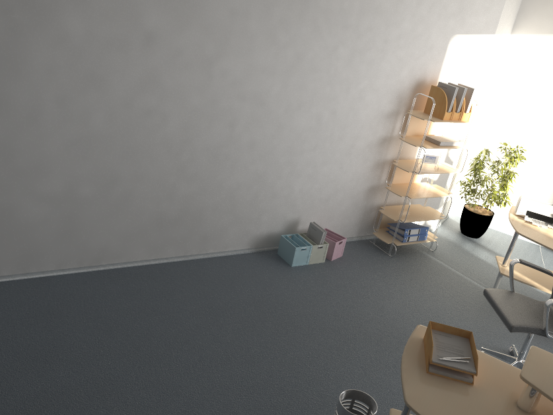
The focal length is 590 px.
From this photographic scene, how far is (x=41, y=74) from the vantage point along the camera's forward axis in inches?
148

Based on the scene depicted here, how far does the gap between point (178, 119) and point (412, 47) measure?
2.30 meters

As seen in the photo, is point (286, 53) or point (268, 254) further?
point (268, 254)

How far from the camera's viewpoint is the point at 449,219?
7091 millimetres

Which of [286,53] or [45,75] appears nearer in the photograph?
[45,75]

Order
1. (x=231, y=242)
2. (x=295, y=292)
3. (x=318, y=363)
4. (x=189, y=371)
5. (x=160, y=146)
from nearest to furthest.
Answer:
1. (x=189, y=371)
2. (x=318, y=363)
3. (x=160, y=146)
4. (x=295, y=292)
5. (x=231, y=242)

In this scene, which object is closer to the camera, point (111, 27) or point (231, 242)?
point (111, 27)

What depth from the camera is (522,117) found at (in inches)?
261

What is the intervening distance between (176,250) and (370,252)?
199cm

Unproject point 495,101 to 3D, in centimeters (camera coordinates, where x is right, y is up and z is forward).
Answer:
(246, 119, 673)

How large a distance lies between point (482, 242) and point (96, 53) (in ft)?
15.2

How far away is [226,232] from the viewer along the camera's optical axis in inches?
201

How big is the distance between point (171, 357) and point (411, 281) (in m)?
2.54

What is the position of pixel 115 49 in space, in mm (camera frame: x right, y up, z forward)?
(-1088, 1067, 3938)

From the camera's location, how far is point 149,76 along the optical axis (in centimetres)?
414

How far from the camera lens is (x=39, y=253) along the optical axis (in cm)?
425

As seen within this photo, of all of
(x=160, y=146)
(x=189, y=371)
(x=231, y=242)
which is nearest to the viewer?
(x=189, y=371)

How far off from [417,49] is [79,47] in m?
3.03

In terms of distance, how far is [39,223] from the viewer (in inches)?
164

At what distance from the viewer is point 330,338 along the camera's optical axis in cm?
429

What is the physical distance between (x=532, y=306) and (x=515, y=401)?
5.13ft

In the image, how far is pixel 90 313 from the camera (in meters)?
4.01

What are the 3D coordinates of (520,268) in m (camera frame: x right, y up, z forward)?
(2.22, -0.56, 5.41)
